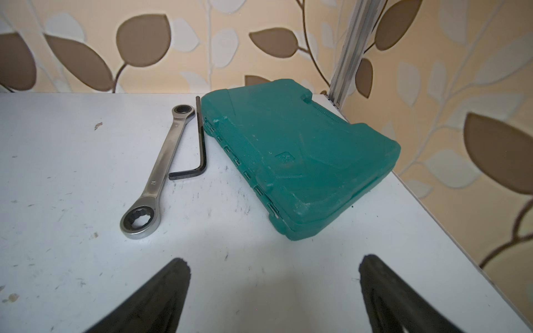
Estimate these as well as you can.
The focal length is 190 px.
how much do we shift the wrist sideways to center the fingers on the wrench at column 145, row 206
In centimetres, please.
left by 13.5 cm
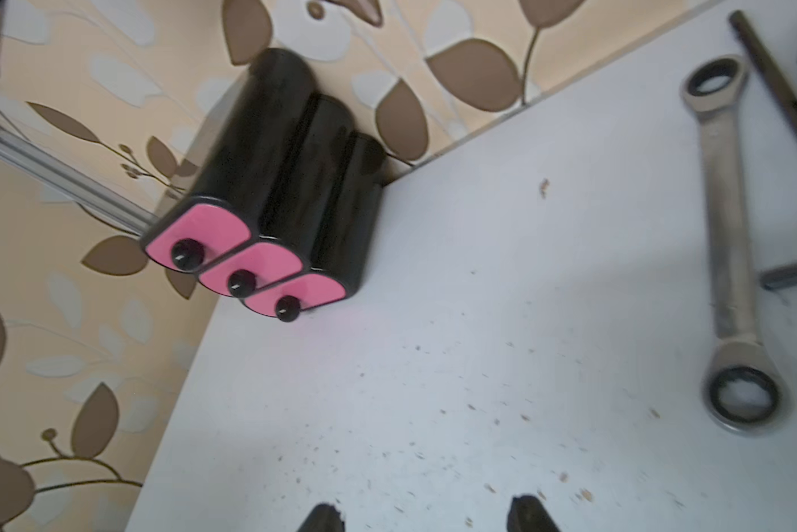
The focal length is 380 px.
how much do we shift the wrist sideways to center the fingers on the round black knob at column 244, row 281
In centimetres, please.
left by 19.2 cm
